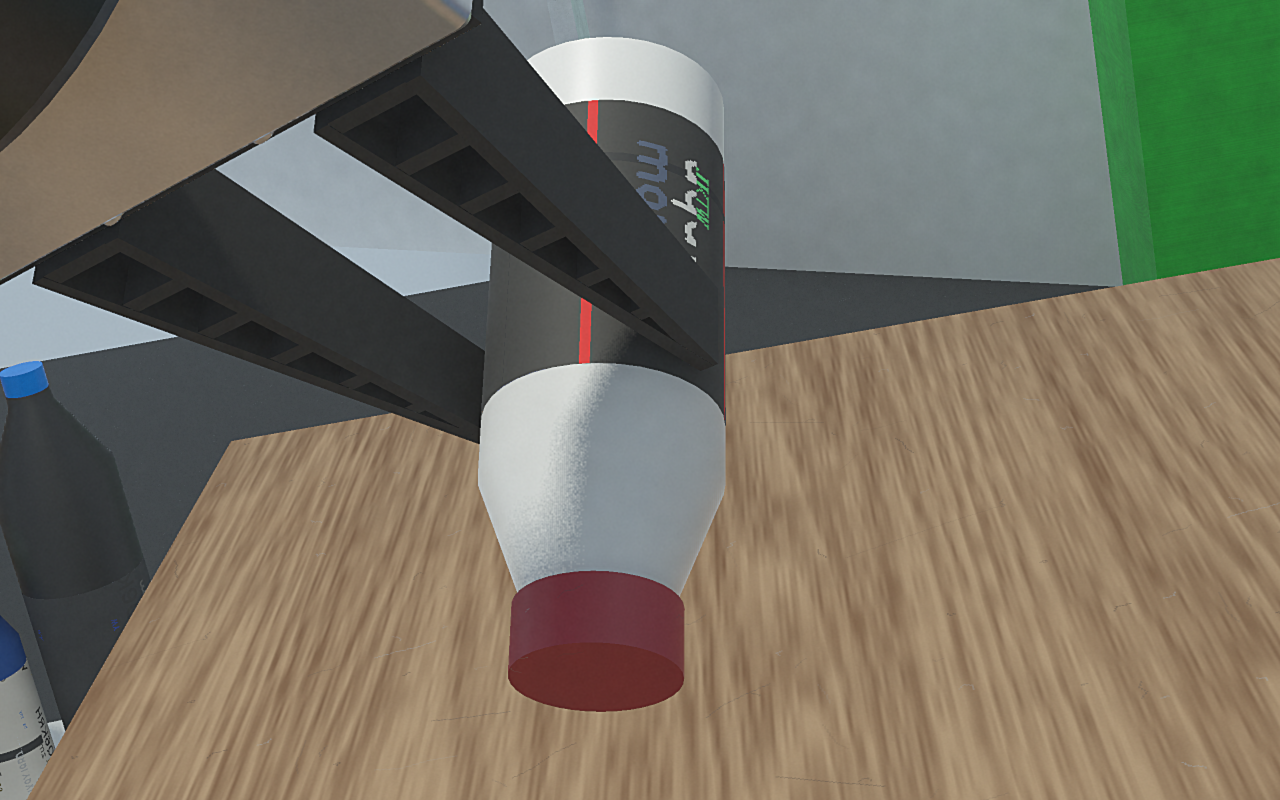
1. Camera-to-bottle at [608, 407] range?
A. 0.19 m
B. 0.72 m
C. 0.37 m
C
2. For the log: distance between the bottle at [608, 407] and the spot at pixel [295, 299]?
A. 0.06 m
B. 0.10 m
A
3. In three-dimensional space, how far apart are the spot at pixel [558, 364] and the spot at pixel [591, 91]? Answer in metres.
0.06 m
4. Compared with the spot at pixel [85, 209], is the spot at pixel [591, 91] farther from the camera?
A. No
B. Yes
B
